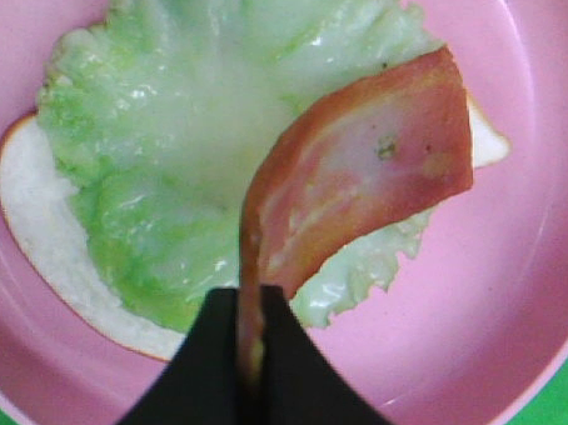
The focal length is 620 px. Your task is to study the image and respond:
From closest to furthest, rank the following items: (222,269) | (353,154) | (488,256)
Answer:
1. (353,154)
2. (222,269)
3. (488,256)

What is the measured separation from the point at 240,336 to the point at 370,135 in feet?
0.263

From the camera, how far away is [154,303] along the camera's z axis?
7.03 inches

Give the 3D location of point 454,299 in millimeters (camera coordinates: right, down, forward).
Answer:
(56, 28, 211)

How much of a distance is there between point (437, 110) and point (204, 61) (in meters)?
0.066

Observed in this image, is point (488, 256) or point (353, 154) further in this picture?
point (488, 256)

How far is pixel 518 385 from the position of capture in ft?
0.636

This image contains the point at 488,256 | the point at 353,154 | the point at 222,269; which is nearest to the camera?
the point at 353,154

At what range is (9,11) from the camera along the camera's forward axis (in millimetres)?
174

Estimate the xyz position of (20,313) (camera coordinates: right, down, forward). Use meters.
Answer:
(-0.078, 0.030, 0.182)

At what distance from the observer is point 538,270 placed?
0.673 ft

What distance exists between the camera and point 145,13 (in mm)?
165

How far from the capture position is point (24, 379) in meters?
0.176

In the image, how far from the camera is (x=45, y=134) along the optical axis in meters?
0.168

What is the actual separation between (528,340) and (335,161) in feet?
0.299

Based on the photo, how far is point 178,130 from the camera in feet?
0.563

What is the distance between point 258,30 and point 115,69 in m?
0.041

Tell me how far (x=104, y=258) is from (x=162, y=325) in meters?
0.026

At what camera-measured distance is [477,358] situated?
0.673 ft

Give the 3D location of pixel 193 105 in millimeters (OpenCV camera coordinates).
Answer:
(-25, -30, 171)

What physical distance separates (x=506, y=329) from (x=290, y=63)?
109 mm

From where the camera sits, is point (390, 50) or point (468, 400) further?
point (468, 400)
